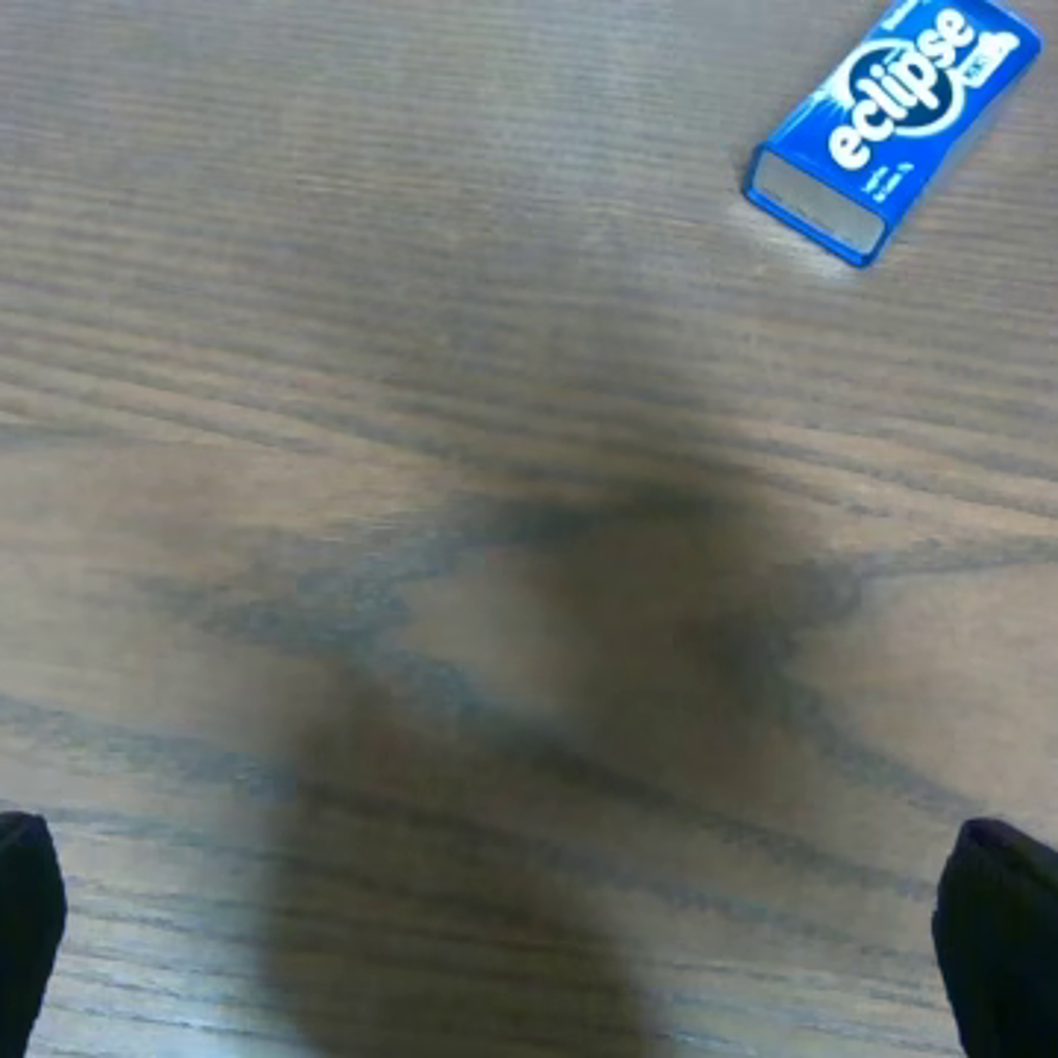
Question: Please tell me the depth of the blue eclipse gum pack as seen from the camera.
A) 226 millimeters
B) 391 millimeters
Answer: A

